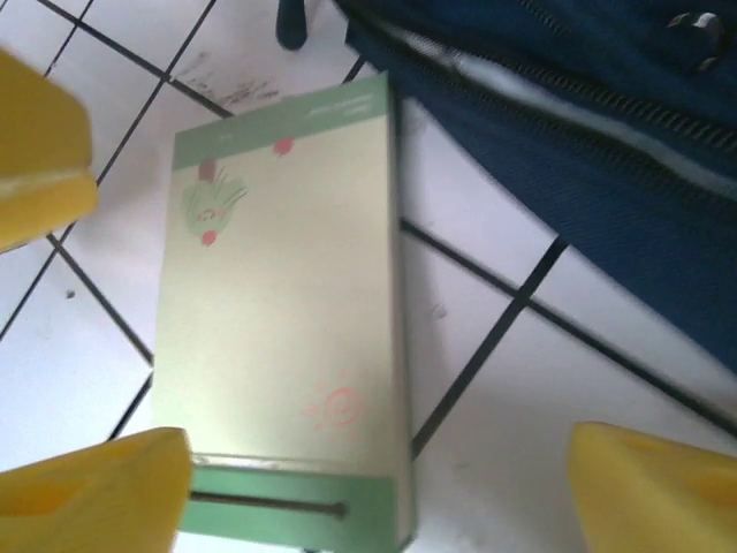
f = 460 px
What's the z-distance of the green notebook at pixel (288, 311) from the camera (cm)?
14.2 cm

Looking at this photo, what's the depth of the white tiles at pixel (553, 379) (cm)?
12.2 cm

Checking: how far is the spot at pixel (471, 113) from my camera right now (cm)?
11.7 cm

Where along the depth axis is the spot at pixel (415, 528), counting from the camera (cm)?
12.7 cm

I'd like the distance from the camera to the spot at pixel (42, 63). I need it in cm.
27.3 cm

Is it the spot at pixel (580, 504) or the spot at pixel (297, 431) that's farther from the camera?
the spot at pixel (297, 431)

how far away is the spot at pixel (676, 340) from the camera in this shot
I need it in cm.
11.2 cm

